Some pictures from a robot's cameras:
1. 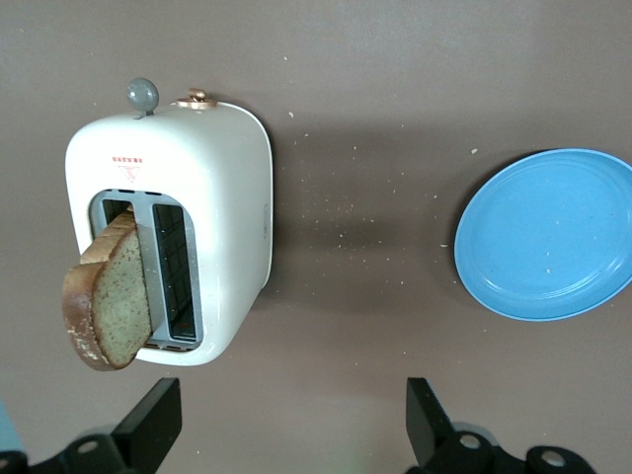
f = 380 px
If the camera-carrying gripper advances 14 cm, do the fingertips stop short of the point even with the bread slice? no
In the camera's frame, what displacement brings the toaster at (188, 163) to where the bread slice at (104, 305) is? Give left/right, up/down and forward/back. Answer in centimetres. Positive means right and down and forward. -5.6, 10.1, -0.8
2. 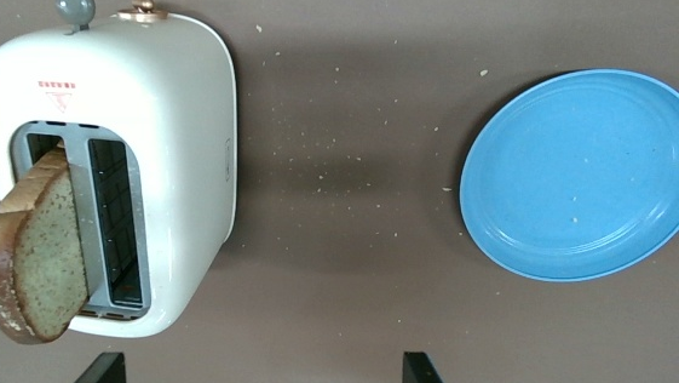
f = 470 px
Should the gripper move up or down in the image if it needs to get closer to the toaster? up
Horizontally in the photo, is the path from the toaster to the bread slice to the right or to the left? left
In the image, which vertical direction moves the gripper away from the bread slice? down
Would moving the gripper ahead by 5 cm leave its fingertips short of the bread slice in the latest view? yes
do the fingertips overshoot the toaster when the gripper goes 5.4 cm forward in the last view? no
